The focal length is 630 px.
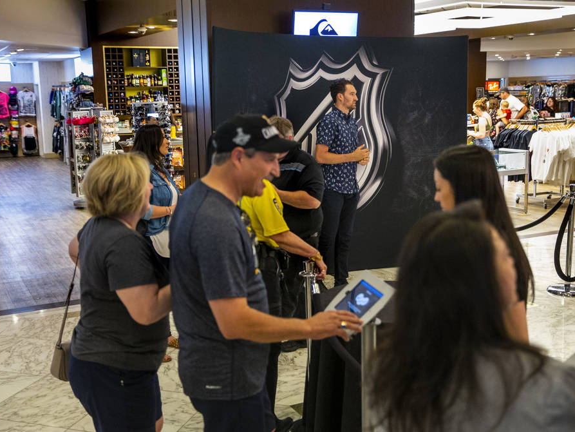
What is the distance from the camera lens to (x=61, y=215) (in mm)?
9328

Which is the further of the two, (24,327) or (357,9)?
(357,9)

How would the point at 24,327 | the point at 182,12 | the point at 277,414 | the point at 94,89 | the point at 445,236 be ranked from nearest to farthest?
1. the point at 445,236
2. the point at 277,414
3. the point at 24,327
4. the point at 182,12
5. the point at 94,89

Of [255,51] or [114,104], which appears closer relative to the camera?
[255,51]

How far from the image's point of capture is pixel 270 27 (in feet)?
18.3

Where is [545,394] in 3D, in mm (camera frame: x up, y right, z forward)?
(-296, 429, 1035)

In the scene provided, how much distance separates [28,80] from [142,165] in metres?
20.9

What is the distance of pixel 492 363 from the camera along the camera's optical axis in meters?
1.04

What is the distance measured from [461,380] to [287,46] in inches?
179

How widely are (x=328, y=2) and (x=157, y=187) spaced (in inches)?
114

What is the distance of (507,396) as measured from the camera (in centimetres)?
103

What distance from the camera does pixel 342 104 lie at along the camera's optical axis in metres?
4.86

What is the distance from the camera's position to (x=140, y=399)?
78.6 inches

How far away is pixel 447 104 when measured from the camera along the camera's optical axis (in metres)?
5.82

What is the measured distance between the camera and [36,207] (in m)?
10.0

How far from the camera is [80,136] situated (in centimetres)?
949

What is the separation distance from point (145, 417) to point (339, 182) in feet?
10.3

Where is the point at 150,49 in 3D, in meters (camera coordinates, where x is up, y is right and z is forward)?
(3.34, -2.76, 12.69)

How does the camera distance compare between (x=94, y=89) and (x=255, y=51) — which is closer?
(x=255, y=51)

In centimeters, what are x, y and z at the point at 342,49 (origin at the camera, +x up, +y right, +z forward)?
(145, 48, 547)

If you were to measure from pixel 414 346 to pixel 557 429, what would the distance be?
266 millimetres

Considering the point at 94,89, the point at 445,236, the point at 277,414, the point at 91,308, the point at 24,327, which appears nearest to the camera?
the point at 445,236

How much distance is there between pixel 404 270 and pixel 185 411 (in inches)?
102
